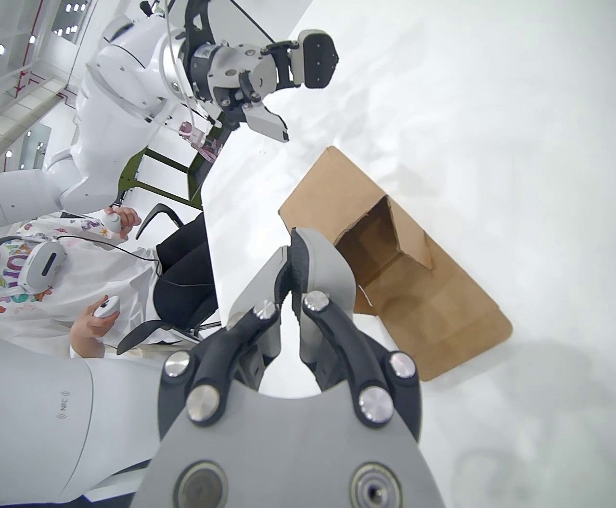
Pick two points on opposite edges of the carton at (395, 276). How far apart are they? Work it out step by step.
Actual span ≈ 19.5 cm
Opposite edges: (301, 182), (474, 356)
Span in pixels = √((474 - 301)² + (356 - 182)²) = 245 px
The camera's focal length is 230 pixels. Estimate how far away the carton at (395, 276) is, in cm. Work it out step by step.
Depth = focal length × actual span / span in pixels = 230 × 19.5 / 245 = 18.3 cm
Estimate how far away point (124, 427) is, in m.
0.333
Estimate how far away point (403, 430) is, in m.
0.053
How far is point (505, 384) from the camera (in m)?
0.137
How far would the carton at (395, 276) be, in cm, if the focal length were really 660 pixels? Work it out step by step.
Depth = focal length × actual span / span in pixels = 660 × 19.5 / 245 = 52.5 cm
